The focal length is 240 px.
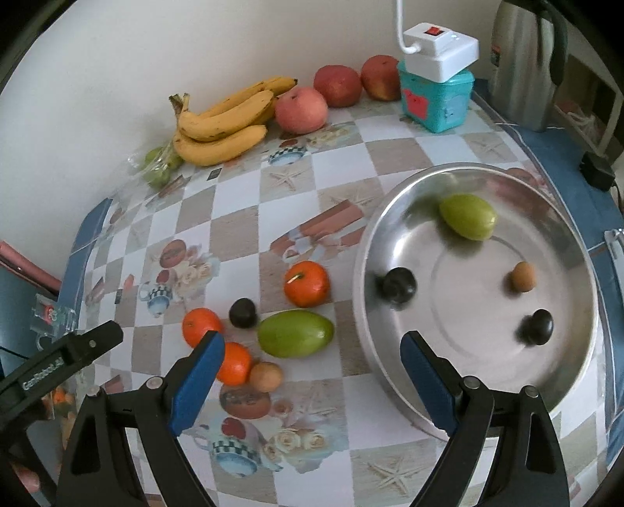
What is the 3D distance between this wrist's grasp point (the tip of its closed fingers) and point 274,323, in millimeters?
52

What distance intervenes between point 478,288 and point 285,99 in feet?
1.040

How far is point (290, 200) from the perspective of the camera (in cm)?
25.3

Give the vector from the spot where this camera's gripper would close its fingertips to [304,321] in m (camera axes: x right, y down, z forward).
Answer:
(-0.006, 0.001, 0.040)

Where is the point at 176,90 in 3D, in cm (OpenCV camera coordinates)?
(-25.9, -34.1, 30.8)

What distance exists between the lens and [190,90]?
0.315 m

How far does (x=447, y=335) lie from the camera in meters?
0.161

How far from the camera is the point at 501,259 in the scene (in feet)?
0.551

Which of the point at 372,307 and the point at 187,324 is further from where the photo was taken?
the point at 187,324

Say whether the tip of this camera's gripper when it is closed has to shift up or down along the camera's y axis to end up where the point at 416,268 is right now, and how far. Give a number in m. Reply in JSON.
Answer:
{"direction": "up", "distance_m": 0.037}

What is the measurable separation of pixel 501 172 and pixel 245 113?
32.4cm

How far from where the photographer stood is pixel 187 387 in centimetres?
7.0

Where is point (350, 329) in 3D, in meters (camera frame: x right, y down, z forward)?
(0.032, 0.049, 0.186)

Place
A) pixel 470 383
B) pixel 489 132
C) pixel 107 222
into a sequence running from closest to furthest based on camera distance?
pixel 470 383 → pixel 489 132 → pixel 107 222

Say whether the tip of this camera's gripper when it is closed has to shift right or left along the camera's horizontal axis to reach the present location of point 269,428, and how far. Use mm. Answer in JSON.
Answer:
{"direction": "left", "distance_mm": 36}

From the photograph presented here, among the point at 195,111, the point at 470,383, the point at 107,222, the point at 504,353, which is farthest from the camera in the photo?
the point at 107,222

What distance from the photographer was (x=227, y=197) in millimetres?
284

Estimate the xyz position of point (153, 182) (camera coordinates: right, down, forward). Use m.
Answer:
(-0.287, -0.156, 0.347)

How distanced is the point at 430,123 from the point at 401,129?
0.135 feet

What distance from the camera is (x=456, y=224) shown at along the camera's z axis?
0.569 feet

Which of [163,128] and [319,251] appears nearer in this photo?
[319,251]

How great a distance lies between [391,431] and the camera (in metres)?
0.143

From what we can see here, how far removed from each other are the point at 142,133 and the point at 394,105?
508 millimetres

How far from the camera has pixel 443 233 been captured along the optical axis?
0.193m

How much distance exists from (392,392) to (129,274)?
15.03 inches

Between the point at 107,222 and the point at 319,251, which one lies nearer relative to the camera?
the point at 319,251

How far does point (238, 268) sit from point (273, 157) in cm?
15.9
